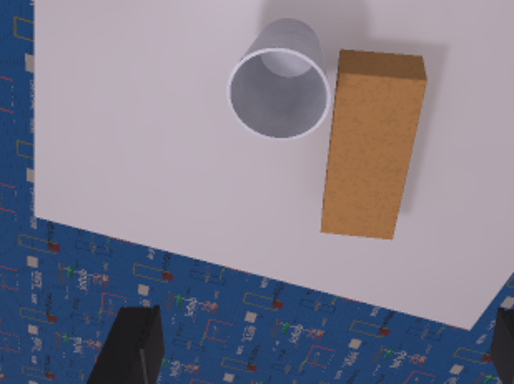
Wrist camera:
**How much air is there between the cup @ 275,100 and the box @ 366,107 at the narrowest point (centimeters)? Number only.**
1

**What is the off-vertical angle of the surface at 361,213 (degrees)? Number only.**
90

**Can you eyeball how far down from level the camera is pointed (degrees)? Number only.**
51

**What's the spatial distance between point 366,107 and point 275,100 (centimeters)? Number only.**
8

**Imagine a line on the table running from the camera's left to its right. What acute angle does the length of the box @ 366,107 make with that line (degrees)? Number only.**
89

